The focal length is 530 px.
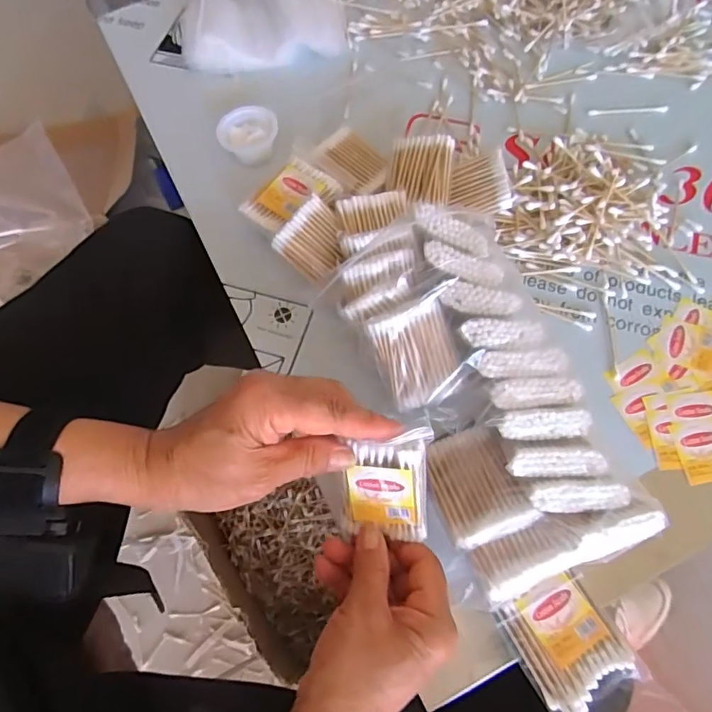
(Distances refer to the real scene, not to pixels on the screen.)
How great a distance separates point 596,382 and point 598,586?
0.473ft

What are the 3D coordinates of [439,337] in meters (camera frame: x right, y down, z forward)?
(0.058, -0.013, 0.364)

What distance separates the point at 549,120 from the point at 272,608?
67.7 centimetres

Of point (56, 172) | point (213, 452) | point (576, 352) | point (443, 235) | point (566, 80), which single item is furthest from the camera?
point (56, 172)

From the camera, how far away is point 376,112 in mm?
504

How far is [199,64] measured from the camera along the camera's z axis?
529mm

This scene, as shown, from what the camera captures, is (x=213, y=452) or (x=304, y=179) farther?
(x=304, y=179)

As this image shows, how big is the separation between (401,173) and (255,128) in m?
0.144

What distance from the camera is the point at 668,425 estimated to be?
0.383m

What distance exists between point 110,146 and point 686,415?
118.8 cm

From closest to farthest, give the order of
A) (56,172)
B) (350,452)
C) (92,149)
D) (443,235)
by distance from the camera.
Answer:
(350,452), (443,235), (56,172), (92,149)

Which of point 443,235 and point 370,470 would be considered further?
point 443,235

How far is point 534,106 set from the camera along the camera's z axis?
1.637 feet

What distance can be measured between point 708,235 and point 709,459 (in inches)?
7.56

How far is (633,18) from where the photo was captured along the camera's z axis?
0.514 metres

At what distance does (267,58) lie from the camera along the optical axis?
52.8 cm

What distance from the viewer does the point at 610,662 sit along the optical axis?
31.7 centimetres

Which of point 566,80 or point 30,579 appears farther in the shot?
point 566,80

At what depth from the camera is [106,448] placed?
0.904 ft

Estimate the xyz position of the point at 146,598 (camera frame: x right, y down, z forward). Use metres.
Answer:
(-0.301, 0.349, 0.756)

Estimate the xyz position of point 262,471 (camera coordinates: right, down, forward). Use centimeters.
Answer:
(-4.9, 6.0, 27.4)

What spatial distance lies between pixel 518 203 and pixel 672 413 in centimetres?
19.9

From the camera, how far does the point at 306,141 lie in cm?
47.2
